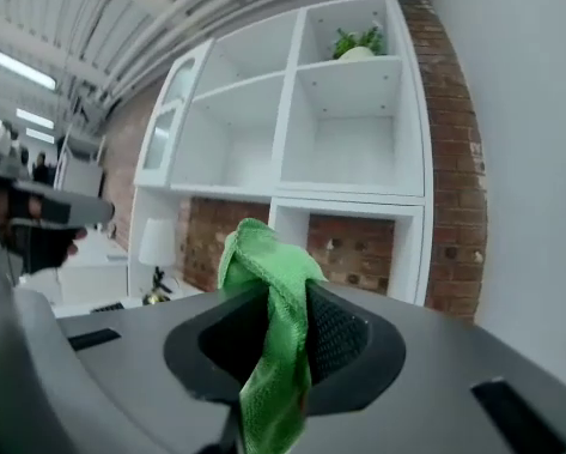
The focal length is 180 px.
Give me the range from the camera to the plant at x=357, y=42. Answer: 306 mm
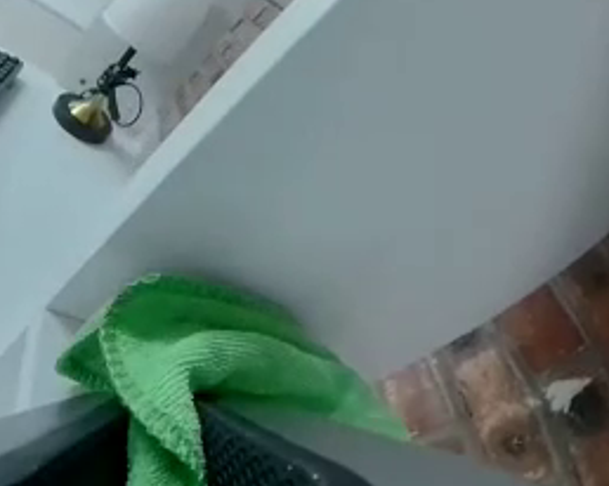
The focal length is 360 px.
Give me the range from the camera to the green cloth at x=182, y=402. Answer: 92 mm
